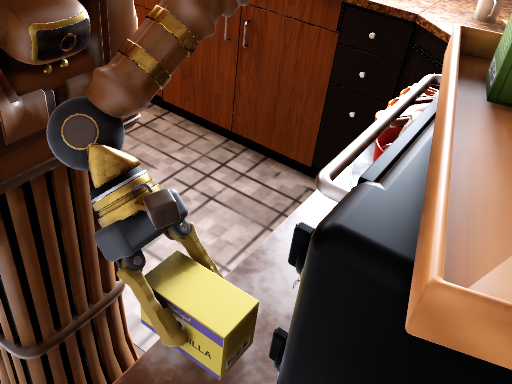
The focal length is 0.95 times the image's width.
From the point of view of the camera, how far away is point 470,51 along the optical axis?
1.639 feet

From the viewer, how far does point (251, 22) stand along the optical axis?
2.144 metres

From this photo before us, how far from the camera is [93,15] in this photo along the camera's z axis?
25.08 inches

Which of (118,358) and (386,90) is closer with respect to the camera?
(118,358)

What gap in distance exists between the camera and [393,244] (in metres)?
0.271

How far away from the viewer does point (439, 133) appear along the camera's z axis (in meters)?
0.329

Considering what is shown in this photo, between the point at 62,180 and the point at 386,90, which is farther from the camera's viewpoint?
the point at 386,90

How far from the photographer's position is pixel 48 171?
2.442ft

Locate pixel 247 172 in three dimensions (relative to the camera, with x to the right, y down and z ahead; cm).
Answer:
(-4.2, -9.7, 242.6)

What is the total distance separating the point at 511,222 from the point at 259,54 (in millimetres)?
2021

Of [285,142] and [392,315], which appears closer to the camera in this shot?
[392,315]

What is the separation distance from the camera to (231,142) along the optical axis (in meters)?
2.631

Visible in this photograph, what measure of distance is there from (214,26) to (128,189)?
181mm

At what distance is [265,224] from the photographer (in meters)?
2.131

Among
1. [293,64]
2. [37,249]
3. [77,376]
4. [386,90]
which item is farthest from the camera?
[293,64]

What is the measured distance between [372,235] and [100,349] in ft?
3.062

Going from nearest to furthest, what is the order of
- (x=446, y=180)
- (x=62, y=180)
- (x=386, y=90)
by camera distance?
(x=446, y=180) → (x=62, y=180) → (x=386, y=90)

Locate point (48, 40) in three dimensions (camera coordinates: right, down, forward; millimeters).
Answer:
(-237, -173, 555)

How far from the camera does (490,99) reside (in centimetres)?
41.4

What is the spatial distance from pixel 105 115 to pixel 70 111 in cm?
3.1

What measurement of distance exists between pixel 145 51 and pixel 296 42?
170.4 cm

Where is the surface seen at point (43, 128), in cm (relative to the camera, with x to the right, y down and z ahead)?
(-28.2, -8.4, 64.6)

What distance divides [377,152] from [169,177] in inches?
65.50
